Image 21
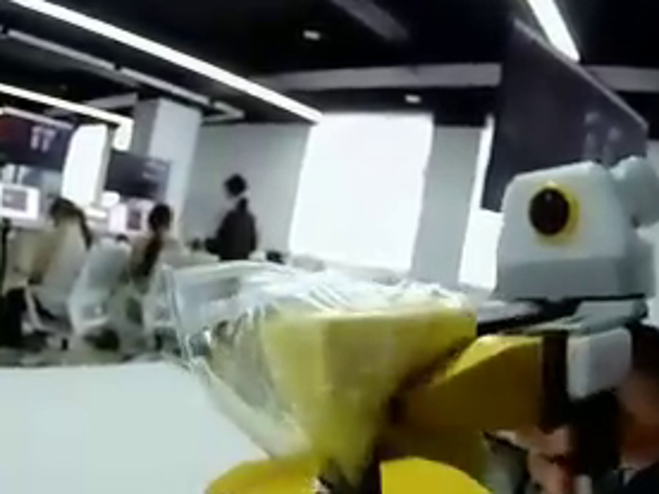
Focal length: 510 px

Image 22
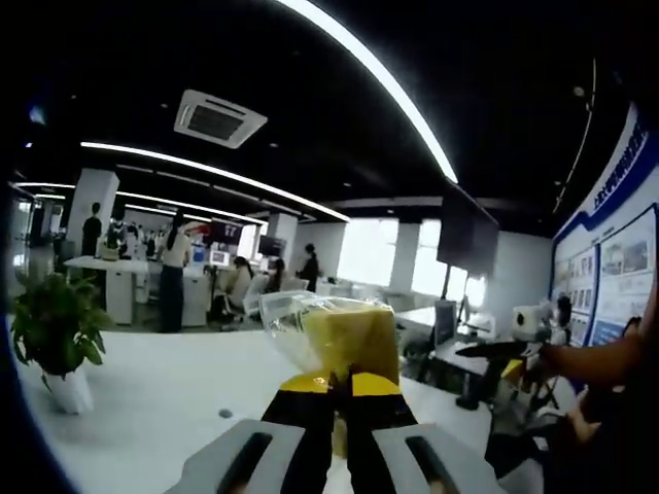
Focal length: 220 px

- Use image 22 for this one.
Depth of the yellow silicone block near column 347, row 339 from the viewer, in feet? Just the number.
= 0.3
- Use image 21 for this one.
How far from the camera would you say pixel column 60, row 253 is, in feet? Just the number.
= 8.4
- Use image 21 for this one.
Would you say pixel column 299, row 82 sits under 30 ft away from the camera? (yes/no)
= Yes.
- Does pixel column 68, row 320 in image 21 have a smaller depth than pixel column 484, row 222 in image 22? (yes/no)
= No.
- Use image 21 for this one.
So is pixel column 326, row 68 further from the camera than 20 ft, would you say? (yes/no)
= No.
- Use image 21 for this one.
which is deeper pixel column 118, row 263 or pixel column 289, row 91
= pixel column 289, row 91
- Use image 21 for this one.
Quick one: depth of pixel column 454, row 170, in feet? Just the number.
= 15.6
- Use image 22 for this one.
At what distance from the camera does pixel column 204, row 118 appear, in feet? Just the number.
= 4.9
